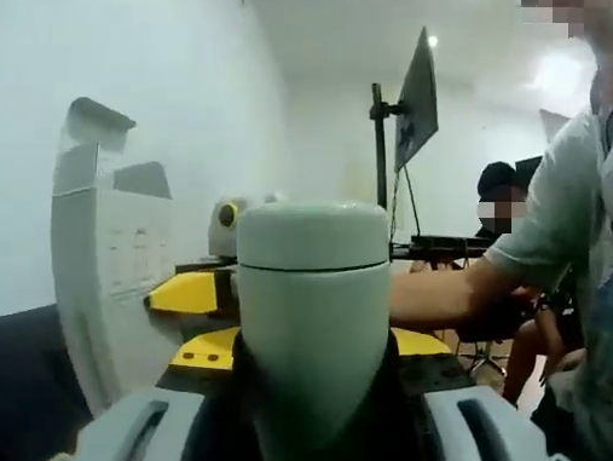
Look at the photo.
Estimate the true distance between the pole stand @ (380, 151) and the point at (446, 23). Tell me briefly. Close to 158.5 cm.
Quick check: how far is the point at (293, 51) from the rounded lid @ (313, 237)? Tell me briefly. Close to 232.1 cm.
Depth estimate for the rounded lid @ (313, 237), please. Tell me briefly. About 7.2 cm.
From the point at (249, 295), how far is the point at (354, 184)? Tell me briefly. I'd say 228.7 cm.
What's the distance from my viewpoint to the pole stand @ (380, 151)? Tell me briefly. Looks like 87.0 cm.
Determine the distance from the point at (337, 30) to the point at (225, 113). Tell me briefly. Best guess: 125.8 cm.
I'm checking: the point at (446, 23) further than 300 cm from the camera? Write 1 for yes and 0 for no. 0
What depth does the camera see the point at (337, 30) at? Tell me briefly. 154.0 cm or so.
